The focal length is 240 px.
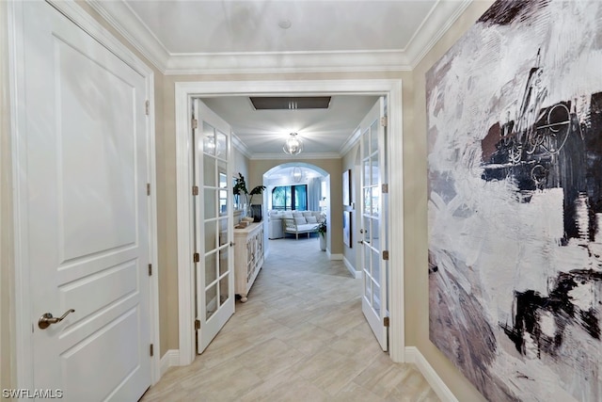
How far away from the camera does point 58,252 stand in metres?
1.11

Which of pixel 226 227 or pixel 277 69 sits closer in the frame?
pixel 277 69

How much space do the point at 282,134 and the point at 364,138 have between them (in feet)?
5.57

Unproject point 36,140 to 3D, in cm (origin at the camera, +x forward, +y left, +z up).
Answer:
(101, 113, 26)

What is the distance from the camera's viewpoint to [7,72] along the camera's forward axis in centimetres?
91

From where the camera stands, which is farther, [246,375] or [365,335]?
[365,335]

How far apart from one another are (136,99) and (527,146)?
7.25ft

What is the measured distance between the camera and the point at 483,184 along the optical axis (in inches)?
46.1

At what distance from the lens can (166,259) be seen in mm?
1959

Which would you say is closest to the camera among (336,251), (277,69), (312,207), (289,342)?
(277,69)

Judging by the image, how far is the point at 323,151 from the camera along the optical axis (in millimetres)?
5270

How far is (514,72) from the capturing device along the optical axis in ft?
3.31

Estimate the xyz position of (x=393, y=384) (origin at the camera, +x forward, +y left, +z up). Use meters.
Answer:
(1.75, -0.68, -1.35)

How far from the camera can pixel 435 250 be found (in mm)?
1588

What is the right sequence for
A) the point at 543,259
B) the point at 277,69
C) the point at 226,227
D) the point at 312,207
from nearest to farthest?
the point at 543,259
the point at 277,69
the point at 226,227
the point at 312,207

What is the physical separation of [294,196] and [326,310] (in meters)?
8.38

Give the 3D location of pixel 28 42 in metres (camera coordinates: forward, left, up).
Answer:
(0.98, 1.12, 0.65)

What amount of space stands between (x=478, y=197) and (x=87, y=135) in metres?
2.06

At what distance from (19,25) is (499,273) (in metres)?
2.27

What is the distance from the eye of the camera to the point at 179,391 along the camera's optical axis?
1.72 meters

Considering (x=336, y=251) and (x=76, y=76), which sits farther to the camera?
(x=336, y=251)

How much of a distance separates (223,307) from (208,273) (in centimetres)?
54

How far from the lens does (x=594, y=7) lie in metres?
0.75
